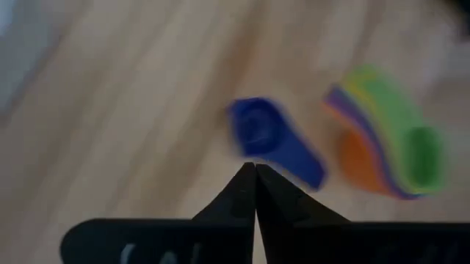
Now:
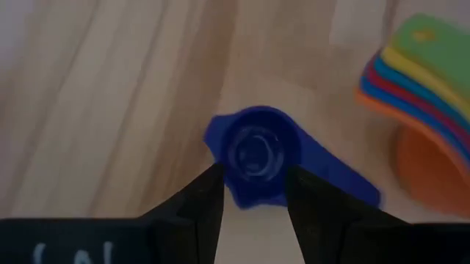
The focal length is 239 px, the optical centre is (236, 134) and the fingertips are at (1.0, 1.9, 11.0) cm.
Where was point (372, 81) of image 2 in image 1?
[335, 96]
